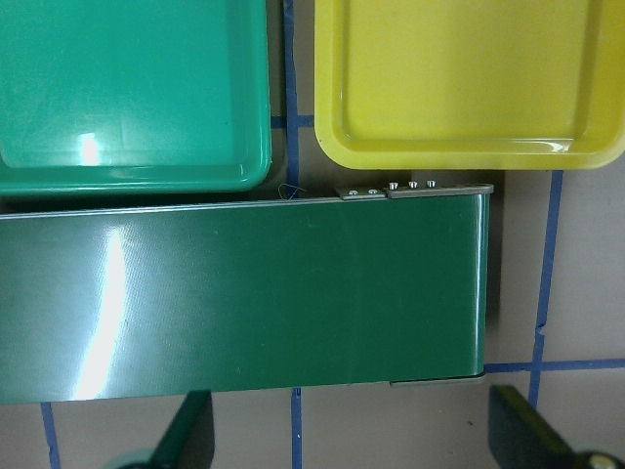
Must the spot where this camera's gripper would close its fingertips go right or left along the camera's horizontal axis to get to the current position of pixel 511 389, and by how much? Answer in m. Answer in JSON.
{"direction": "right", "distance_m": 0.049}

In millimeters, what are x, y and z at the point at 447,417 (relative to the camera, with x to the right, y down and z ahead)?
(134, 185, 458)

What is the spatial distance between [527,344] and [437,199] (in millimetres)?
205

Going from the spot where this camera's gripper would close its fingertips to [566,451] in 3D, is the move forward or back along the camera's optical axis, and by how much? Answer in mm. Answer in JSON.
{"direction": "back", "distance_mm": 51}

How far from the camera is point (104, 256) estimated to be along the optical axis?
1.115ft

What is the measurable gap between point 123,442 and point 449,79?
0.46 meters

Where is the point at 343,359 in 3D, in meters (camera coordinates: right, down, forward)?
(0.023, 0.099, 0.363)

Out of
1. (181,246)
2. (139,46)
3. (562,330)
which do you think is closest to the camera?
(181,246)

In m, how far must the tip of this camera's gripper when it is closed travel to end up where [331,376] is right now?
0.21

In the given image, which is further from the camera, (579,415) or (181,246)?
(579,415)

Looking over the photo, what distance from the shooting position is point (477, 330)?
362 millimetres

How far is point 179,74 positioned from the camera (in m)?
0.38

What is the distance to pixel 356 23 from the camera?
370 mm

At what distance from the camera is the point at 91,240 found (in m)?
0.34

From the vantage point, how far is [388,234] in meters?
0.34

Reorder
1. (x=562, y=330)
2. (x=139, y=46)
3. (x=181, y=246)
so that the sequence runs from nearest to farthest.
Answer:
(x=181, y=246) < (x=139, y=46) < (x=562, y=330)

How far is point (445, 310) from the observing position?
1.173 ft

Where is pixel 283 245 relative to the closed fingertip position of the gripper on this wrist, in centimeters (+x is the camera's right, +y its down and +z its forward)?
(-3.5, -4.9, 18.2)

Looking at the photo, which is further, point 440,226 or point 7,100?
point 7,100

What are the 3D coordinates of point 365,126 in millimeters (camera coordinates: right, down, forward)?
(44, -92, 389)

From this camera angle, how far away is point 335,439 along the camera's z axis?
0.46 m

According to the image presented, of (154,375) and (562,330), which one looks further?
(562,330)

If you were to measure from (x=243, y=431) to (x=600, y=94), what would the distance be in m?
0.45

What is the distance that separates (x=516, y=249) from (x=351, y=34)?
0.792ft

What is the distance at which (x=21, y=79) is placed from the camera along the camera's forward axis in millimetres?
371

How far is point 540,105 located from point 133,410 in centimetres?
47.1

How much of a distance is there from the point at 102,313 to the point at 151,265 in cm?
5.5
